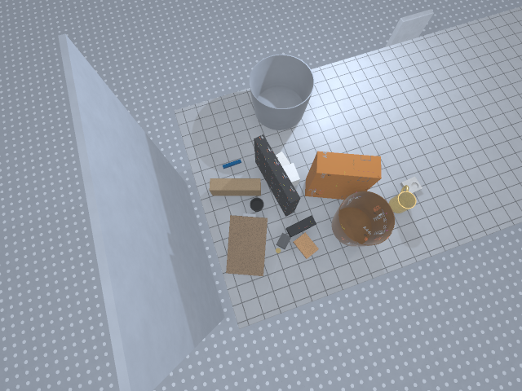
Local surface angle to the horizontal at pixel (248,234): 16 degrees
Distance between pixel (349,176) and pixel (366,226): 0.294 m
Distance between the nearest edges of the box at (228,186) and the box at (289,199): 0.025 m
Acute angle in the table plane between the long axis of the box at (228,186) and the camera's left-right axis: 0 degrees
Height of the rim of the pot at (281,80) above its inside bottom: 0.167 m
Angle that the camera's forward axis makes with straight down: 17 degrees
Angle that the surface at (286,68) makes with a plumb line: 5 degrees
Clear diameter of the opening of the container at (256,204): 0.047 m
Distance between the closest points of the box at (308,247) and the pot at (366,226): 0.079 m
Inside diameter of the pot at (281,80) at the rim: 0.238 m
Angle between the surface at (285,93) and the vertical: 90 degrees
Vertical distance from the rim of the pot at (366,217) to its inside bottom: 0.155 m
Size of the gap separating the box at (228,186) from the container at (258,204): 0.014 m
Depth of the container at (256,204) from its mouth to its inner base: 0.021 m
